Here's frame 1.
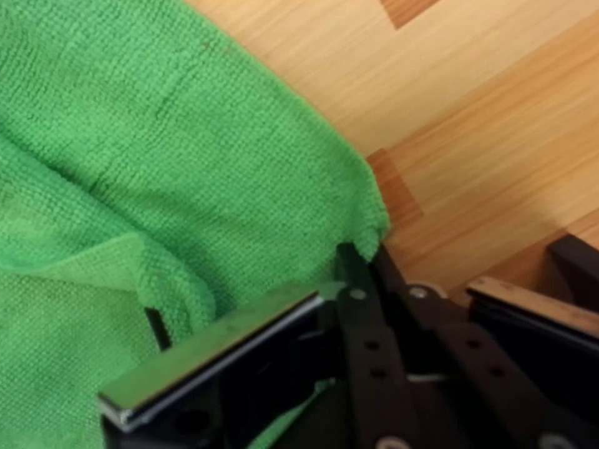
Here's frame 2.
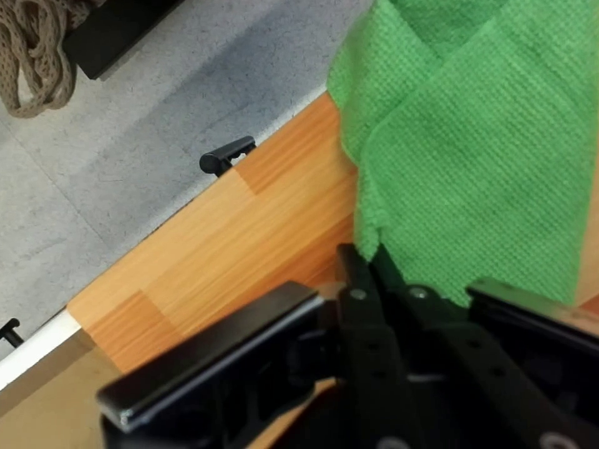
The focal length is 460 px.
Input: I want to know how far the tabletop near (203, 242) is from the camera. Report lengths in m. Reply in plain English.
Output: Approximately 0.207 m.
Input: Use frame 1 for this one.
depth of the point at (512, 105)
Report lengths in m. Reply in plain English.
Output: The depth is 0.157 m.
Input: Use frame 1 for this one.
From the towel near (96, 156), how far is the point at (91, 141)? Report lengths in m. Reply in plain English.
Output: 0.005 m or so.
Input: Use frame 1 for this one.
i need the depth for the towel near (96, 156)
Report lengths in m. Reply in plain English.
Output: About 0.161 m from the camera.
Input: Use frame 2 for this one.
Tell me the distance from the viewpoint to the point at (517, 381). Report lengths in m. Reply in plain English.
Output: Its depth is about 0.084 m.
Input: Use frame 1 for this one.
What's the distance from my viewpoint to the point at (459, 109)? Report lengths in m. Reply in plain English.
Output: Looks like 0.159 m.
